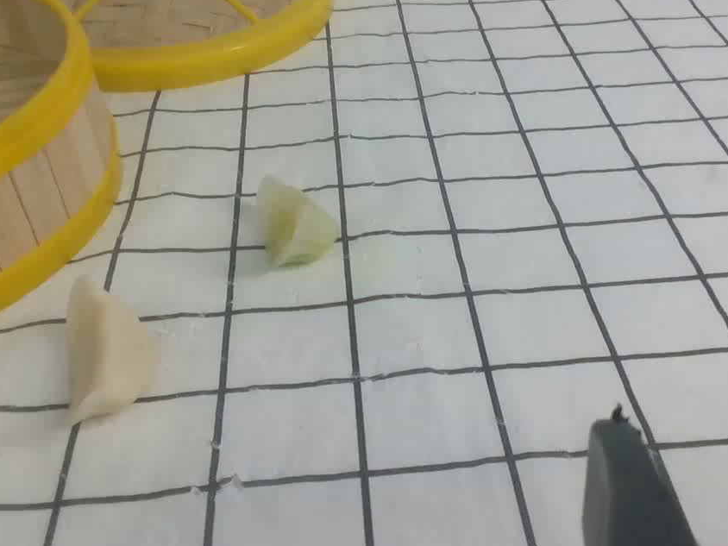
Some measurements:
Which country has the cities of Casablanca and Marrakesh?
Morocco
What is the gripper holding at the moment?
Nothing
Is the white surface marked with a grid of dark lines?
Yes, dark lines form a grid across the white surface.
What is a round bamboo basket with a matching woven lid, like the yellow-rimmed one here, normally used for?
It is normally used for steaming food such as dumplings or buns.
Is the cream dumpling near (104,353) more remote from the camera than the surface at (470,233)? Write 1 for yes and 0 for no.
0
